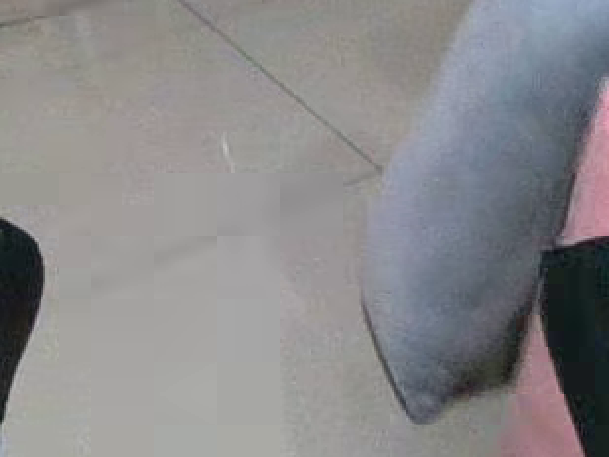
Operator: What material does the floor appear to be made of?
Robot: The floor appears to be made of smooth, hard tiles, possibly ceramic.
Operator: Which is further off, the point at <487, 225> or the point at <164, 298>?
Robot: The point at <164, 298>
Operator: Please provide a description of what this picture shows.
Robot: The picture shows a grey, padded-looking object with a pointed end above a pale tiled floor, with a pink surface at the right and dark gripper fingers at both sides.
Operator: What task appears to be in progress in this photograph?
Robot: The gripper appears to be handling or reaching for a soft, grey, pillow-like object, although the exact task is unclear.
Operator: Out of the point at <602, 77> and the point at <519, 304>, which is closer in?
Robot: The point at <602, 77>
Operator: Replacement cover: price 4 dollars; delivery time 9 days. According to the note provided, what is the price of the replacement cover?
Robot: The price of the replacement cover is 4 dollars.
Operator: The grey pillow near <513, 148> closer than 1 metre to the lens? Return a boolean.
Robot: True
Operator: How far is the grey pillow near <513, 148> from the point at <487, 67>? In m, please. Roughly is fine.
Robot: 0.08 metres
